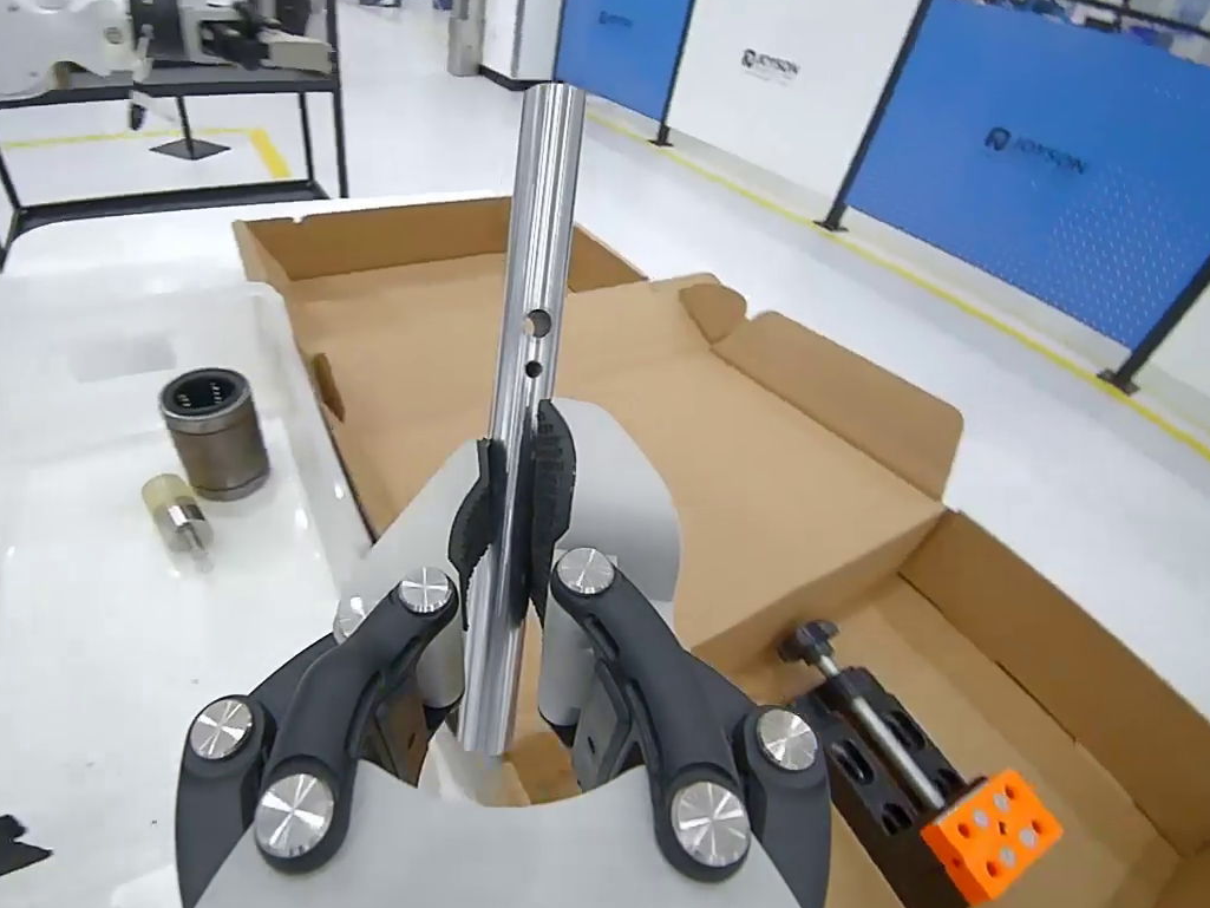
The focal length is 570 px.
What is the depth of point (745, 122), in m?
3.09
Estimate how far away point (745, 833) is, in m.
0.06
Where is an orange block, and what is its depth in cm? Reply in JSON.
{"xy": [996, 831], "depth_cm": 21.7}
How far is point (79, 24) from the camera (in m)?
0.39
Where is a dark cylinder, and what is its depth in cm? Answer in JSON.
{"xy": [209, 407], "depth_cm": 31.7}
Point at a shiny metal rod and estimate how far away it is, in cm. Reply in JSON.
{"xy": [540, 239], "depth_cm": 11.9}
